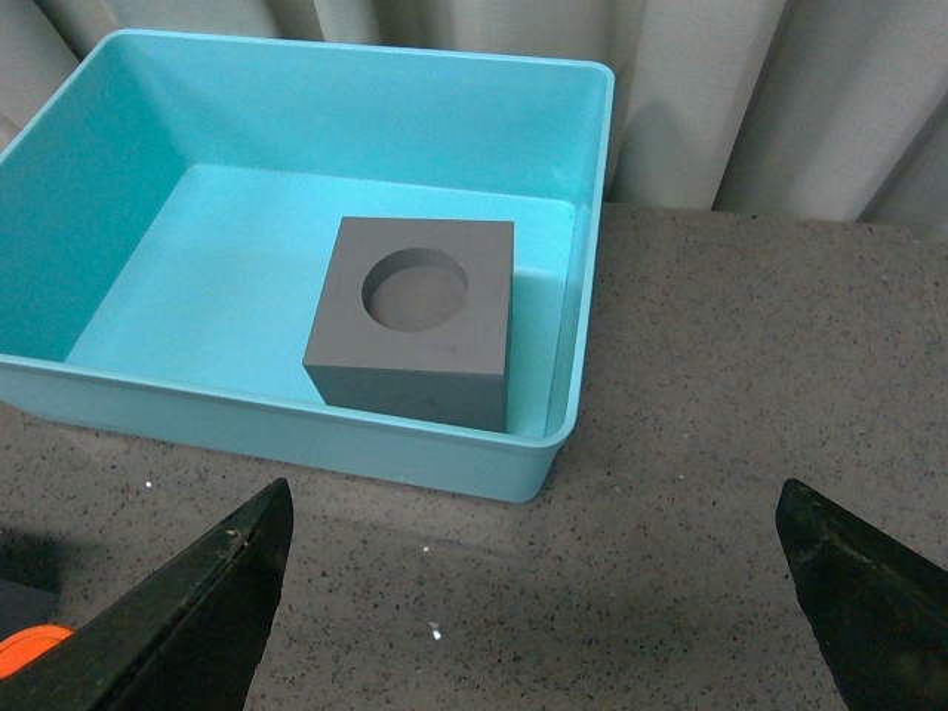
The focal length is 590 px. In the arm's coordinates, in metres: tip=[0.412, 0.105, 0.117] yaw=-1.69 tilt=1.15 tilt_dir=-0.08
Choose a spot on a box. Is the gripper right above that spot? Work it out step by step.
Box: at (182, 184)
Going straight down, the gripper lands at: (525, 672)
Offset right in the image ~ -0.243 m
Offset up in the image ~ 0.323 m
Image right, in the arm's axes = (cos(yaw), sin(yaw)) = (cos(-1.69), sin(-1.69)) = (-0.119, -0.993)
Image up, in the arm's axes = (-sin(yaw), cos(yaw)) = (0.993, -0.119)
Move = offset right * image right + offset up * image up = -0.243 * (-0.119, -0.993) + 0.323 * (0.993, -0.119) = (0.350, 0.203) m
New position = tip + move = (0.412, 0.105) + (0.350, 0.203) = (0.762, 0.308) m
Distance to move = sqrt(0.350**2 + 0.203**2) = 0.405 m
Lined up (within 0.02 m)? 0.405 >= 0.02, so no
